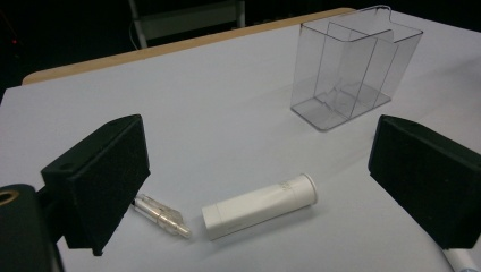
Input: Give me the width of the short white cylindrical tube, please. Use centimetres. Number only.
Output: 2.4
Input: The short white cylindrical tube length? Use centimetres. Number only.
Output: 8.7
